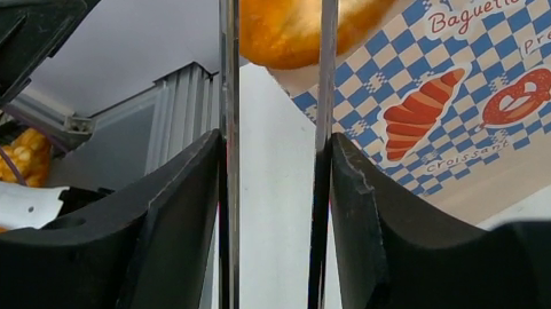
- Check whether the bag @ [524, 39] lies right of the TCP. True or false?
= true
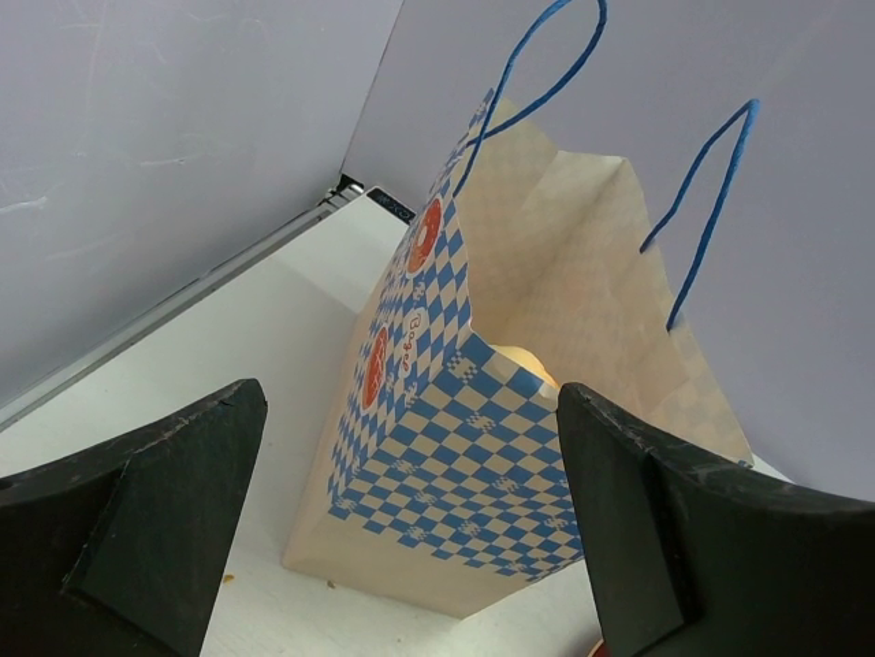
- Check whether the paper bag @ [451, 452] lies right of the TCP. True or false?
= true
